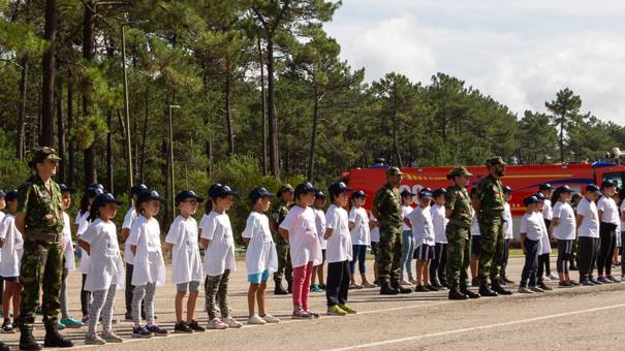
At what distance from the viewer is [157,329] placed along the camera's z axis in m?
14.5

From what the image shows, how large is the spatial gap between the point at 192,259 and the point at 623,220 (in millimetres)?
14775

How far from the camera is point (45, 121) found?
37.5m

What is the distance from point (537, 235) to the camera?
2277 cm

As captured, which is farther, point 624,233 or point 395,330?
point 624,233

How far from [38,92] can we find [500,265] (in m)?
54.3

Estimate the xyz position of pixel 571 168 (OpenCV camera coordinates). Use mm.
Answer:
(9782, -239, 47950)

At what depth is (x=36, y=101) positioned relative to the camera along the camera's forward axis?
75125 millimetres

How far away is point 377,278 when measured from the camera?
77.5 feet

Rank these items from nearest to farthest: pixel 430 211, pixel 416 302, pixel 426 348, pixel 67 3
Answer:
pixel 426 348 → pixel 416 302 → pixel 430 211 → pixel 67 3

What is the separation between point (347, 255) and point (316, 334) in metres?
4.12

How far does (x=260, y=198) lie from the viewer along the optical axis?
1633cm

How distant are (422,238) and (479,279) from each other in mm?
2478

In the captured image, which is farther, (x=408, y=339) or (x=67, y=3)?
(x=67, y=3)

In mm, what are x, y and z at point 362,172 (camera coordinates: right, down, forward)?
(2121, -106, 53844)

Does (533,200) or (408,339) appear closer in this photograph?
(408,339)

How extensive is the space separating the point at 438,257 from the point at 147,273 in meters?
12.2

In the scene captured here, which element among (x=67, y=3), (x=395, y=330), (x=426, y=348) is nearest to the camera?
(x=426, y=348)

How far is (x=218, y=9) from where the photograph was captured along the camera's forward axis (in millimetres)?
44446

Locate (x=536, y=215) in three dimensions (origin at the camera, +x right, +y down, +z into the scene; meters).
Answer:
(4.05, 0.73, 22.87)

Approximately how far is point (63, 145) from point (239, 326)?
185 feet

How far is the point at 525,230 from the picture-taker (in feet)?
74.9

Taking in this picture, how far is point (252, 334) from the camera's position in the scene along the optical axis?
1417 cm
